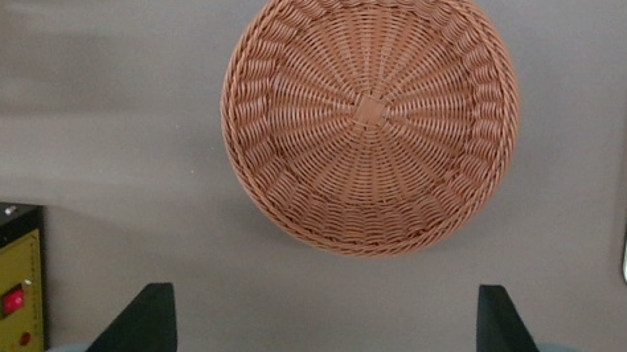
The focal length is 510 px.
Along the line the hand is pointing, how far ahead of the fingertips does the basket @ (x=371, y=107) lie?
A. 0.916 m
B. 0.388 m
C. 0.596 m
B. 0.388 m
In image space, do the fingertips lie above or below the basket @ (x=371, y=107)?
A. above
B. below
B. below
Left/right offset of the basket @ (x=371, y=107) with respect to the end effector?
right 0.017 m
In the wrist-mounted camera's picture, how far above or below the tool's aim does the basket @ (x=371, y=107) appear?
up 0.009 m
